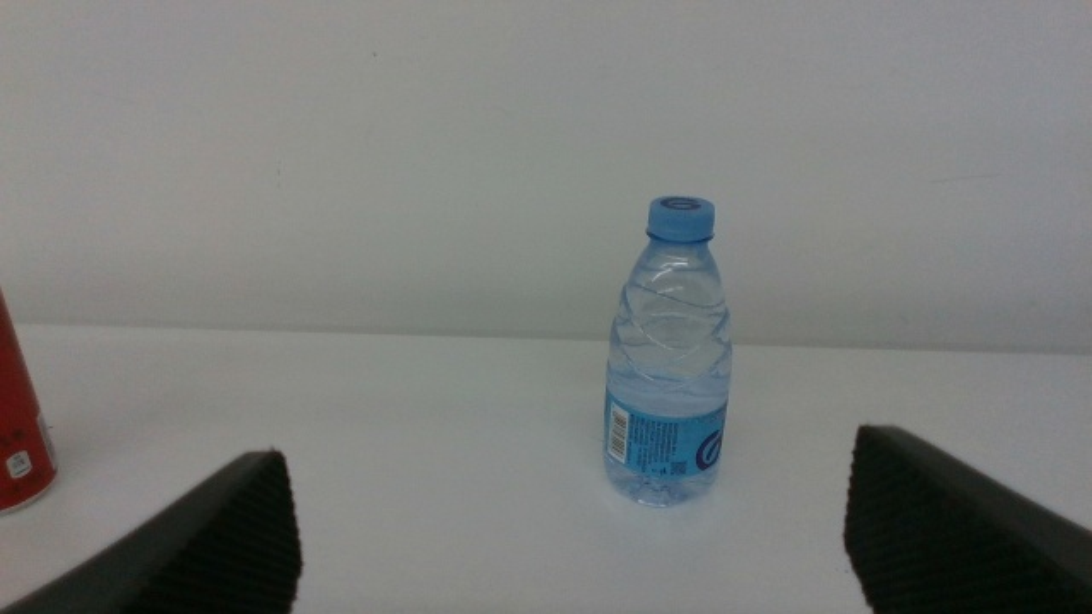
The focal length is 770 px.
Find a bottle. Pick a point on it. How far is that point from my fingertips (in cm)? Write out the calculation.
Where the fingertips would meet: pixel (581, 518), depth ≈ 11.9 cm
Bottle: pixel (669, 364), depth ≈ 37.0 cm
Forward = object depth - fingertip depth = 37.0 - 11.9 = 25.1 cm
Right of the fingertips ≈ 5.8 cm
Down from the fingertips ≈ -0.6 cm
Distance = √(forward² + right² + down²) = √(25.1² + 5.8² + (-0.6)²) = 25.8 cm
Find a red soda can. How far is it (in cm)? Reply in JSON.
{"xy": [28, 468], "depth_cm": 41.6}
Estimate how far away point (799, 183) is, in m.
0.609
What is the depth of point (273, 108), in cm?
59.9
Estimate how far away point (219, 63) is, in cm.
58.7
